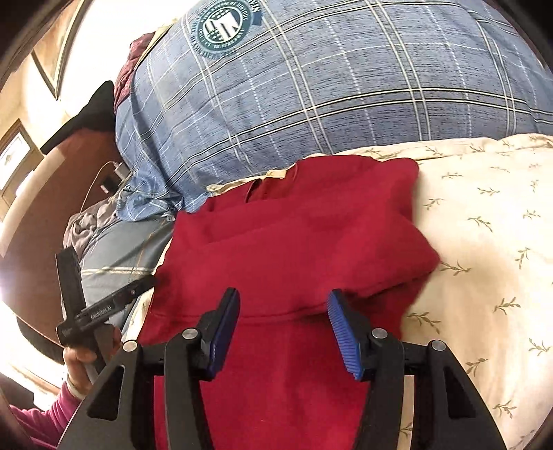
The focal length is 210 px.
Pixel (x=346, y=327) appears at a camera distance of 0.081 m.
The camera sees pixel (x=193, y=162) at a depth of 0.407 m.
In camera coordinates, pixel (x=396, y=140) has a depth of 0.251 m.
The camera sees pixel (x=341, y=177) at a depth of 0.247 m.
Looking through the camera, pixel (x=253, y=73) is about 0.265 m away.
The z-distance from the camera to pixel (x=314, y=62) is 0.220 m.
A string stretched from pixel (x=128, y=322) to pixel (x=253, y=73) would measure 0.526 m.
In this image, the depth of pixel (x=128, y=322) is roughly 0.333 m.
